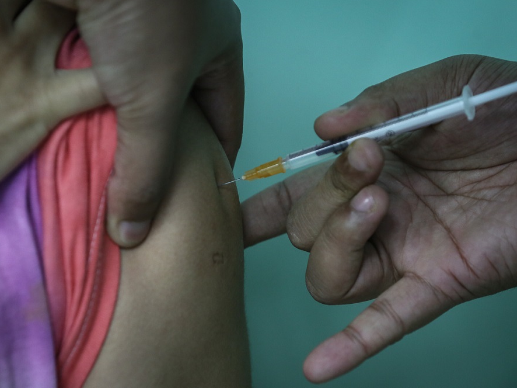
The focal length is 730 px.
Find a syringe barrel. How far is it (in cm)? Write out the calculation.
Pixel: (376, 132)
Edges: (283, 164), (461, 104)
Size in the image = √((461 − 283)² + (164 − 104)²) = 188 px
Actual size ≈ 7.7 cm
Distance = focal length × actual size ÷ size in the image = 730 × 7.7 ÷ 188 = 29.9 cm
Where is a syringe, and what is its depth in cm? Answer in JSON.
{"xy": [393, 127], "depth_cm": 29.5}
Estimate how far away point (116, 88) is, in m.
0.24
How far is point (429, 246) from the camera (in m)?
0.31
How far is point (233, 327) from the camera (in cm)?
28.3
